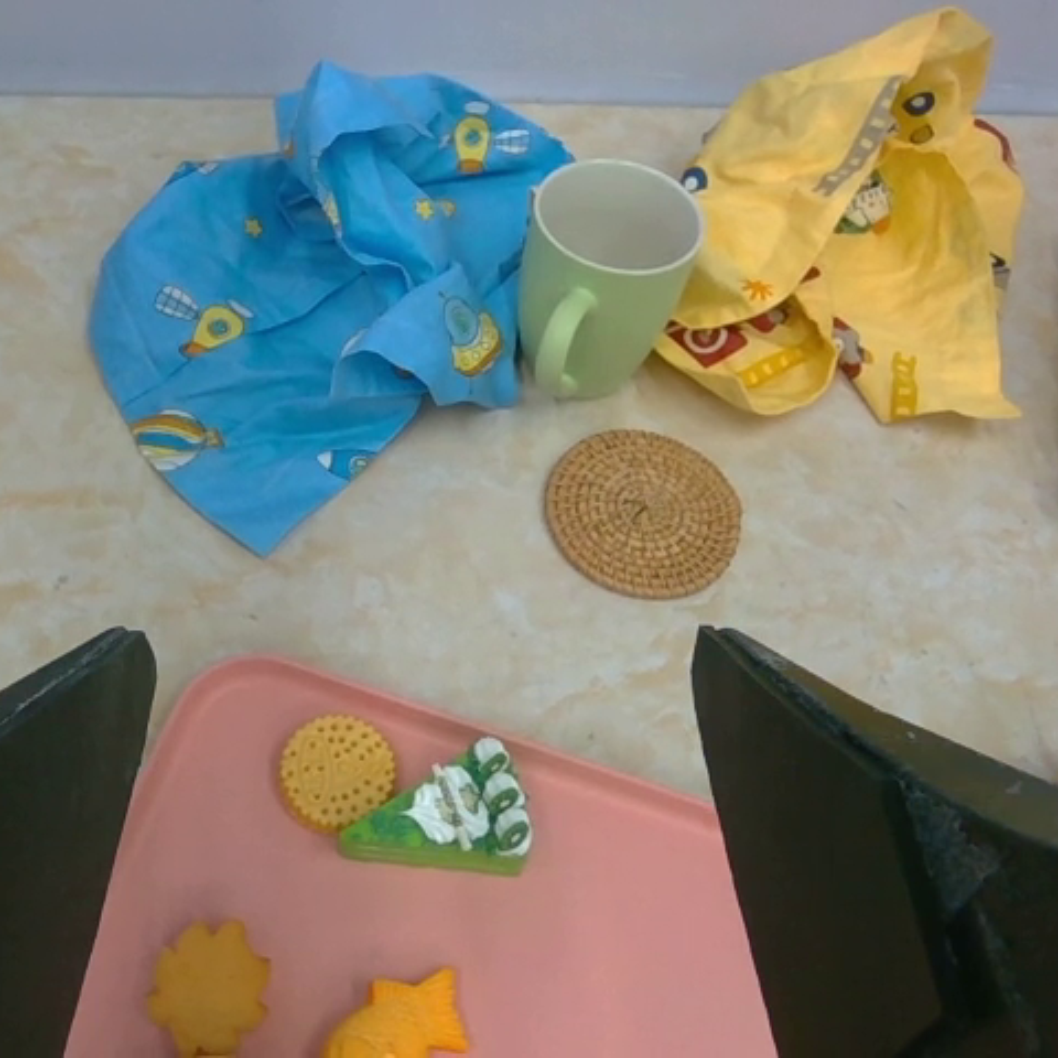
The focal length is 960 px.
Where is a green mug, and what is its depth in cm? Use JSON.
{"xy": [613, 232], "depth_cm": 48.2}
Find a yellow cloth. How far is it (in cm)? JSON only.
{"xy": [854, 181], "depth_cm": 50.2}
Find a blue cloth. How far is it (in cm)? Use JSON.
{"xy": [309, 276], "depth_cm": 52.6}
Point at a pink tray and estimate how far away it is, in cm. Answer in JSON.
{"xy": [594, 946], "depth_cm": 36.4}
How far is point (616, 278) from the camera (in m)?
0.427
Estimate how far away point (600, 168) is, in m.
0.468
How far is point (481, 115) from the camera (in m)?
0.585
